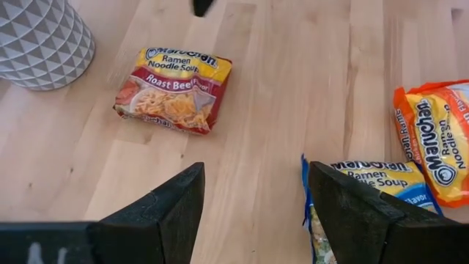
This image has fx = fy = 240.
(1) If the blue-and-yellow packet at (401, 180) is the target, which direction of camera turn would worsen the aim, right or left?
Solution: left
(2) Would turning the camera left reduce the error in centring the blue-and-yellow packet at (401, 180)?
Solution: no
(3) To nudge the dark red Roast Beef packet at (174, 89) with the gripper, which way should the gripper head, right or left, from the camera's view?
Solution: left
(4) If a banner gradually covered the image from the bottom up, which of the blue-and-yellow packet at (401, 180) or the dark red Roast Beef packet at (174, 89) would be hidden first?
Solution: the blue-and-yellow packet
